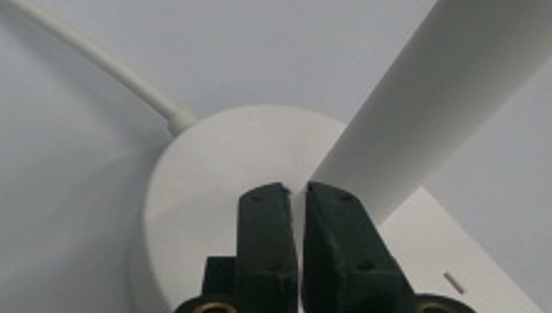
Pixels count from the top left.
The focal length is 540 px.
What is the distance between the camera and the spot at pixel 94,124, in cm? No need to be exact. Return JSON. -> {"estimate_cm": 19}
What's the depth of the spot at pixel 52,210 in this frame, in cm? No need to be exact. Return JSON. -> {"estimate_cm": 16}
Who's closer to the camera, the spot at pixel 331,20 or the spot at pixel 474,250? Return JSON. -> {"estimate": "spot at pixel 474,250"}
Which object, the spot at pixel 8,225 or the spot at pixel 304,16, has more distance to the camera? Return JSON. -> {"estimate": "spot at pixel 304,16"}
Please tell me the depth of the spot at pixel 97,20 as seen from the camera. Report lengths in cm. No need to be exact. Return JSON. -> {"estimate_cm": 22}
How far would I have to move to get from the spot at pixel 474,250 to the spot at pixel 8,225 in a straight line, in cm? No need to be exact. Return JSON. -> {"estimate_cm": 15}
